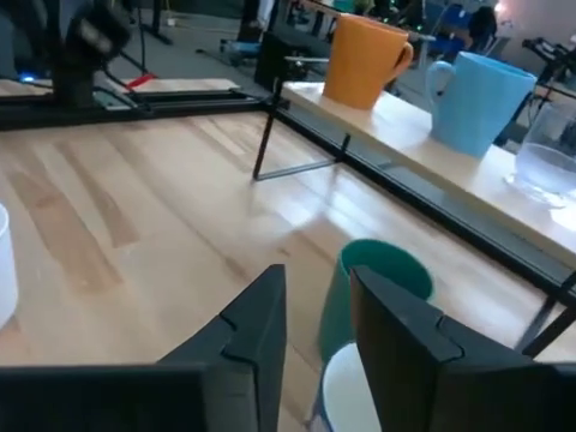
To have a horizontal scan of the image reach the orange cup located at (371,53) before the blue mug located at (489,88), should it begin at the right or left edge?
(1) right (2) left
Answer: (2) left
If I drag the green cup located at (390,262) straight toward the blue mug, which way does it move in the image, left or right?
(1) left (2) right
Answer: (2) right
The handle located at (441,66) should sit in the middle of the final image. Adding canvas is not allowed, only trimming: which side, left or right?
(1) left (2) right
Answer: (1) left
